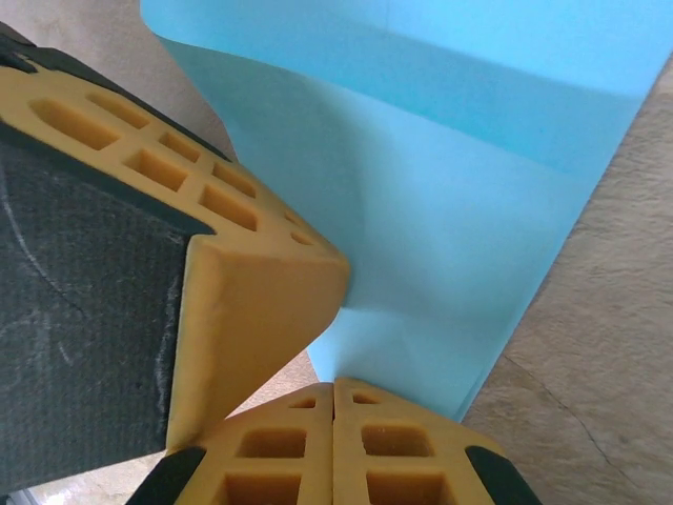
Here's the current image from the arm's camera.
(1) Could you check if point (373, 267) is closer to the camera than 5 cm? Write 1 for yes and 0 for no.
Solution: 0
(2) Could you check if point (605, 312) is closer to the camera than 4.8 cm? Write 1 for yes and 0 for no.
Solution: 0
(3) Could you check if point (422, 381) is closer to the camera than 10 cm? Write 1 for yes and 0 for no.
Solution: 1
